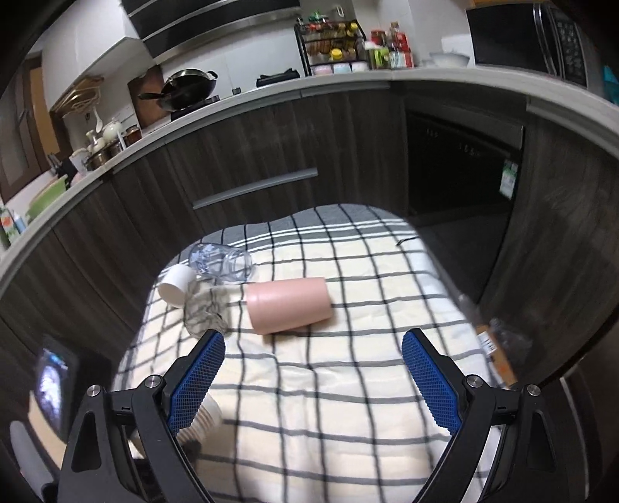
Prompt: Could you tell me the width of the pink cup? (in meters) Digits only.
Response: 0.065

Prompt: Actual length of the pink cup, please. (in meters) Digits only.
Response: 0.104

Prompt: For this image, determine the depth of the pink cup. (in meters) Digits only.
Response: 0.299

